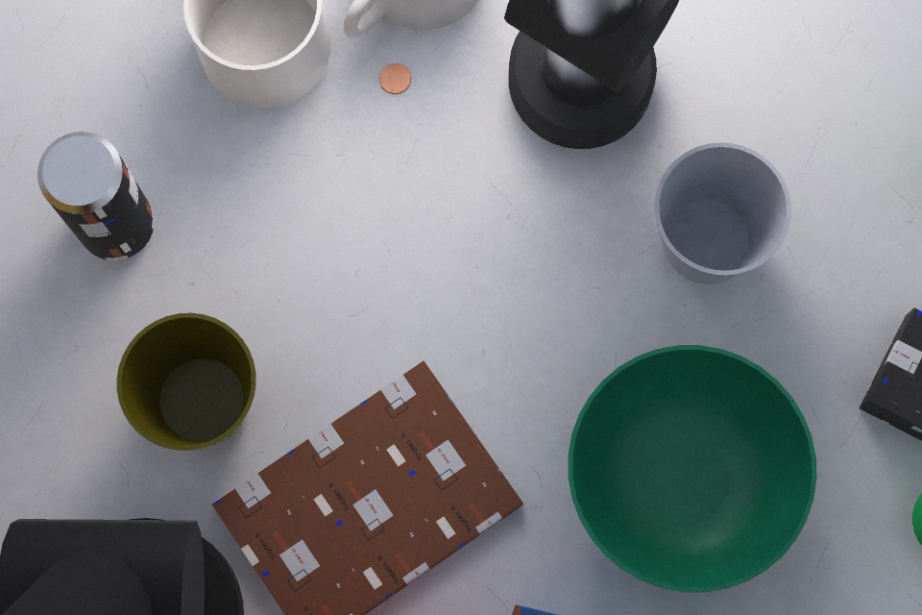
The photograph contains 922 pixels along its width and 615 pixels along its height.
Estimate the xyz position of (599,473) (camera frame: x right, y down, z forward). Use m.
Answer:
(0.092, 0.109, 1.288)

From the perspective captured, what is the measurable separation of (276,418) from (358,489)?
0.076 meters

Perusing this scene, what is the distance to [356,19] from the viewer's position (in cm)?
130.9

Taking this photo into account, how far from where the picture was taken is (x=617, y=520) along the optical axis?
4.212 feet

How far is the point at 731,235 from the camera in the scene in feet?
4.378

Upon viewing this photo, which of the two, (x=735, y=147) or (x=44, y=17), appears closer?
(x=735, y=147)

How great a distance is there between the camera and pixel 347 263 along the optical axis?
4.382 feet

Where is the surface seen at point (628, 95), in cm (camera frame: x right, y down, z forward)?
(11.4, -14.4, 132.3)

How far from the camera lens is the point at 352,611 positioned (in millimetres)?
1276

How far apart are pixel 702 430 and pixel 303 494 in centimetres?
27.0

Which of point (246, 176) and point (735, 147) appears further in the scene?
point (246, 176)

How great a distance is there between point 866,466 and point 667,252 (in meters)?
0.198

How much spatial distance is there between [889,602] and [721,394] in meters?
0.176

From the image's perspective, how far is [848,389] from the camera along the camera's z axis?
1.316 m

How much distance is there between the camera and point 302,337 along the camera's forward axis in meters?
1.325

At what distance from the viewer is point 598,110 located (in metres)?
1.321
